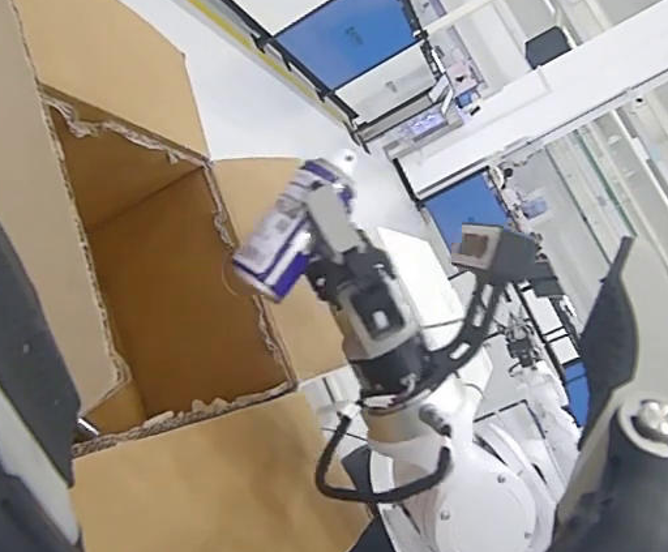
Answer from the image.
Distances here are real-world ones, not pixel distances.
The direct distance between pixel (161, 59) and pixel (596, 184) works out to 7.404 metres.
Straight-line distance, pixel (458, 206) to pixel (493, 141): 0.828 metres.
The distance between the lens and pixel (458, 206) is 6.655 metres.
Pixel (431, 456) and pixel (493, 141) differ in depth, and the closer of them is pixel (431, 456).
Pixel (161, 59) has a depth from the camera of 0.551 metres.
Between pixel (281, 240) and pixel (596, 184), the greater distance from the camera belongs to pixel (596, 184).
The 3D distance between pixel (283, 520) and pixel (431, 456) comes to 0.105 metres.
